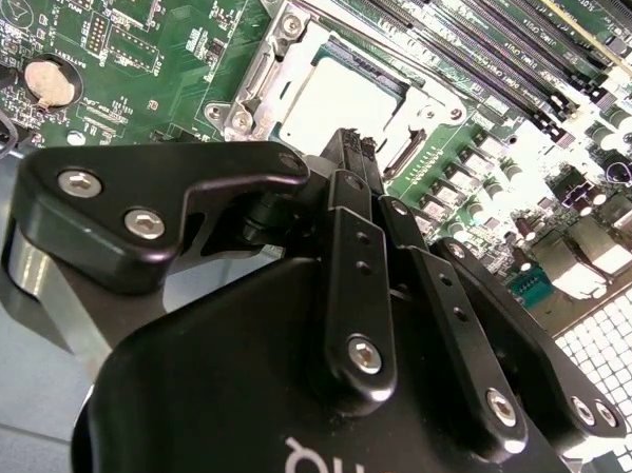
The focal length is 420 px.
- camera-to-cpu @ 334,103 distance (millimetres): 181
- distance the cpu @ 334,103 to the point at 567,4 (millimetres): 99
- depth at the point at 207,336 (millimetres): 66
- farther from lens, the point at 363,84 or the point at 292,365: point at 363,84
- Distance (the point at 207,336, the point at 292,365) (millimetres): 15
- nearer of the point at 567,4 and the point at 323,248: point at 323,248
